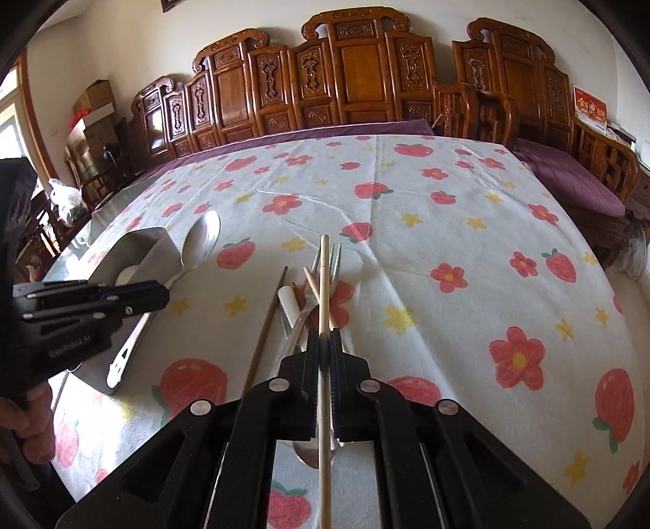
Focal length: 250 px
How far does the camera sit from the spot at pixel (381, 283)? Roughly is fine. Somewhere near 22 cm.
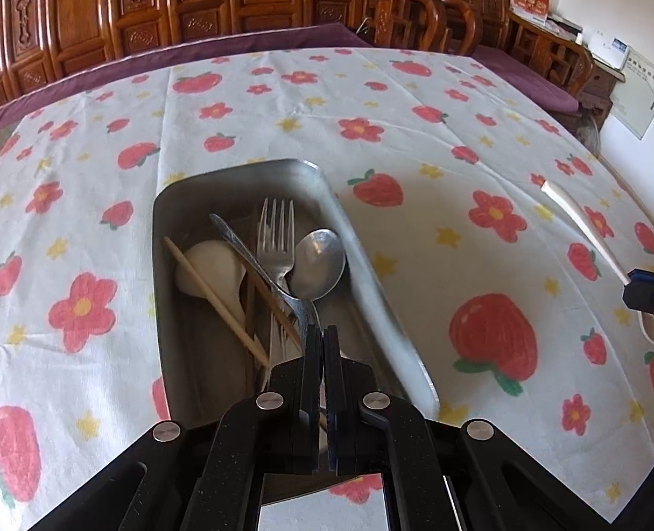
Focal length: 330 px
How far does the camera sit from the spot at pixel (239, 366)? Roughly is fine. Somewhere near 20 cm.
